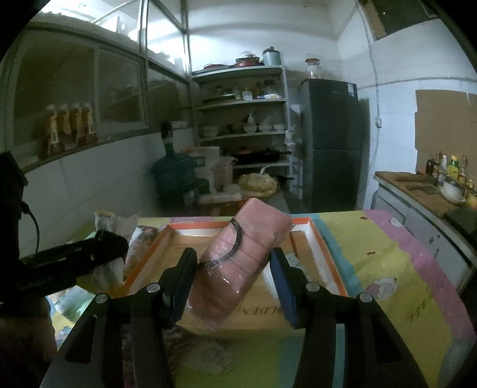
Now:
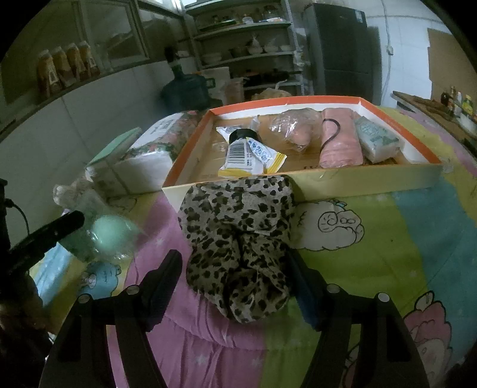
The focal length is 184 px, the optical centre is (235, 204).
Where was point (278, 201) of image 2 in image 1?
[169, 339]
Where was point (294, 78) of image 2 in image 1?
[285, 158]
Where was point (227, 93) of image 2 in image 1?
[216, 173]
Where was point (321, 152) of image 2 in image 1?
hidden
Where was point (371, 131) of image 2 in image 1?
hidden
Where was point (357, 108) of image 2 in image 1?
[306, 228]
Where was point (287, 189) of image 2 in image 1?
[177, 334]
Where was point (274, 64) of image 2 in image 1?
[270, 140]
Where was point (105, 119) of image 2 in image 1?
[95, 189]
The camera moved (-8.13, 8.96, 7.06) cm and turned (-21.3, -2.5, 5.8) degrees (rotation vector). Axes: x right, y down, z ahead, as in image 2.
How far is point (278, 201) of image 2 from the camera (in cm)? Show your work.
In image 1: (169, 339)
Lens distortion: too large to triangulate
Depth ≈ 12.5 cm
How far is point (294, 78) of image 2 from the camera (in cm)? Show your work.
In image 1: (285, 158)
Lens distortion: too large to triangulate
Depth ≈ 154.5 cm
